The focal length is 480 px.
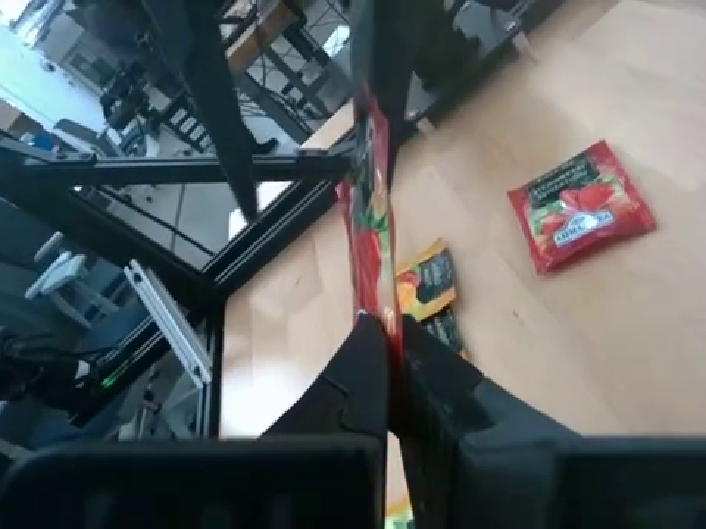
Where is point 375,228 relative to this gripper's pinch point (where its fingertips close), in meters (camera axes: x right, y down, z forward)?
(-0.003, -0.026, 0.000)

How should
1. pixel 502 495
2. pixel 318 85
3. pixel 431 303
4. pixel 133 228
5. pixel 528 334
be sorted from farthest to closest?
pixel 318 85, pixel 133 228, pixel 431 303, pixel 528 334, pixel 502 495

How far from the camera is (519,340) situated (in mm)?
265

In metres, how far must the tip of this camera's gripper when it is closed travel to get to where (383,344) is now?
0.019

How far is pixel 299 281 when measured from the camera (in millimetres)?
464

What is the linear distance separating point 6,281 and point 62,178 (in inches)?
87.54

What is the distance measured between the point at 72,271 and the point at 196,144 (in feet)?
2.154

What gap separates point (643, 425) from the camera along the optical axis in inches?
7.98

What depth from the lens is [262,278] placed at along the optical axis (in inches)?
20.60

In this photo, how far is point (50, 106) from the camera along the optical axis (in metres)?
4.447

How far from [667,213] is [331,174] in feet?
1.007

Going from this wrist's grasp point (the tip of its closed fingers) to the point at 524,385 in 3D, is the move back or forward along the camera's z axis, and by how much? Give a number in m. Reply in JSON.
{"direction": "forward", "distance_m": 0.140}

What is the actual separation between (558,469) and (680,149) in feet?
0.947

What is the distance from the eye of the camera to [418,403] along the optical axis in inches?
3.01

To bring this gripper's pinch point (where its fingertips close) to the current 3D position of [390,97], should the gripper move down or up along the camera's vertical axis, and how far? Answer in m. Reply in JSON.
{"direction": "up", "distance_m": 0.059}

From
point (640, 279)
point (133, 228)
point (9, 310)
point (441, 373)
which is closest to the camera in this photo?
point (441, 373)

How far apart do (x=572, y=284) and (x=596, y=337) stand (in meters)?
0.036

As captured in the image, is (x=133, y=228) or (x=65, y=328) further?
(x=65, y=328)

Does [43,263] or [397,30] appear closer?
[397,30]

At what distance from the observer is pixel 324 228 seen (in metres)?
0.489

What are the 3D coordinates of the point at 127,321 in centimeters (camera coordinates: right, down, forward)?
(-89.0, 22.2, 185.6)

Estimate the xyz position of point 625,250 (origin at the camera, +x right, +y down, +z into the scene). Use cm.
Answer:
(14.3, -0.7, 25.2)

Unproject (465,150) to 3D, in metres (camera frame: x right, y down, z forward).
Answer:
(0.093, -0.095, 0.397)

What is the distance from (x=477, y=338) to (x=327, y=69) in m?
3.094

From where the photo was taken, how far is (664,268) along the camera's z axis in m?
0.234

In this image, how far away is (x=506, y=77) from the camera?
16.44 inches

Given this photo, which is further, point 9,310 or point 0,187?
point 9,310
